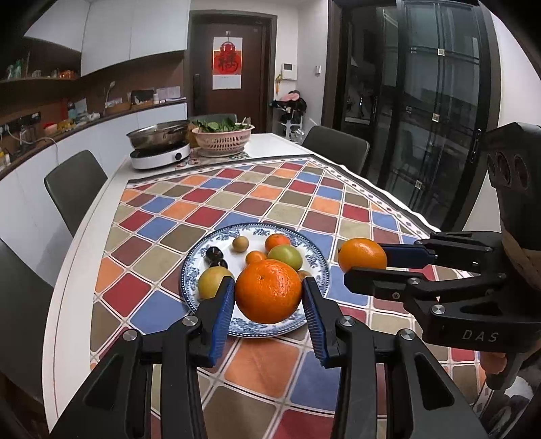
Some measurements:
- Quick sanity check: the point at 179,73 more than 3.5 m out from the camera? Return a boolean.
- false
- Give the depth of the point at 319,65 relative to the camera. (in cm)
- 152.6 cm
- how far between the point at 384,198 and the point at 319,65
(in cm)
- 182.7 cm
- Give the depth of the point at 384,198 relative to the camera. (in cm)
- 53.9 cm
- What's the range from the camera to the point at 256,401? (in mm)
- 158 mm
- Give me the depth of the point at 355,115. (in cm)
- 222.4 cm
